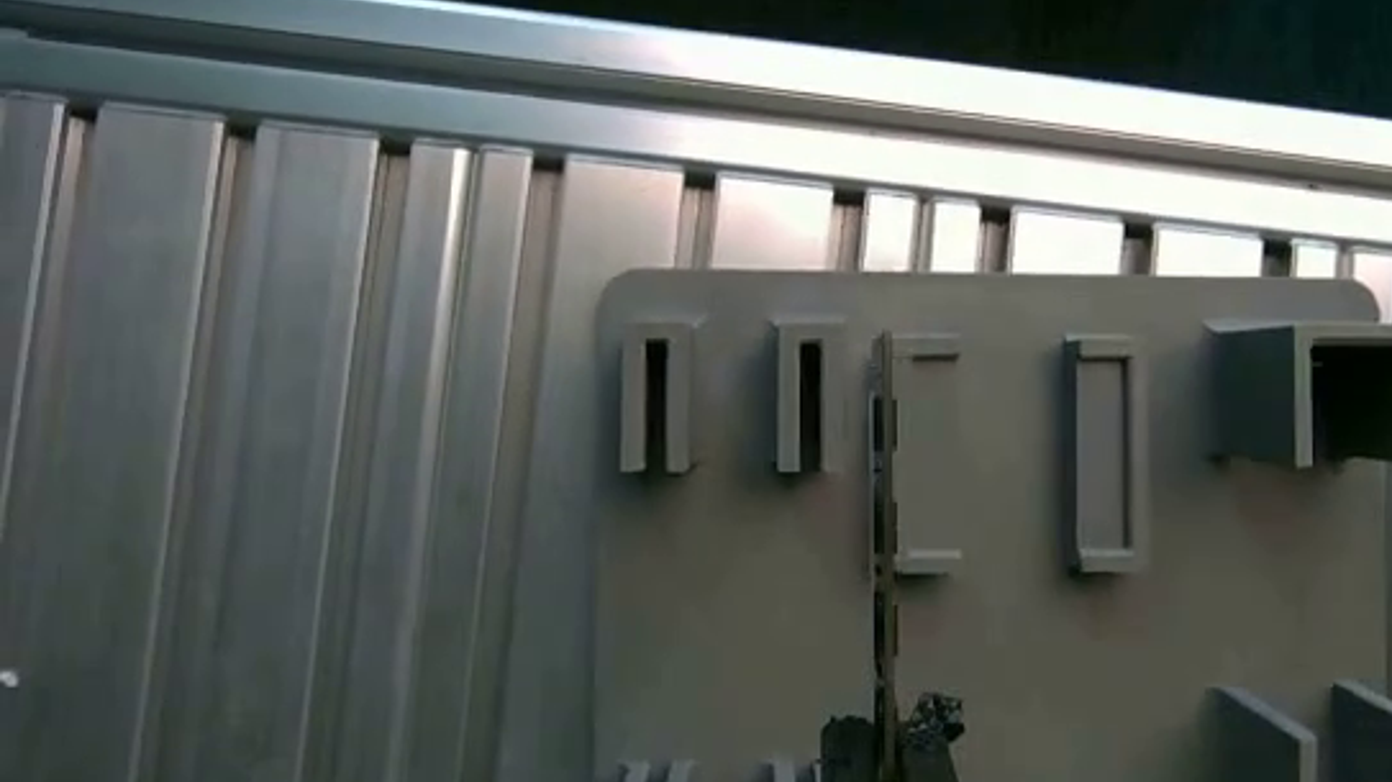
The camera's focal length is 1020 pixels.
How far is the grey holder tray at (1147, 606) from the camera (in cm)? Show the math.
Real span ≈ 20.7 cm
Opposite edges: (597, 569), (1384, 580)
Apparent span = √((1384 − 597)² + (580 − 569)²) = 787 px
Depth = focal length × real span / apparent span = 1020 × 20.7 / 787 = 26.8 cm
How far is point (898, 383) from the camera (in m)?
0.252
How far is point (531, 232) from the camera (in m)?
0.264
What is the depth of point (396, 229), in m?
0.262
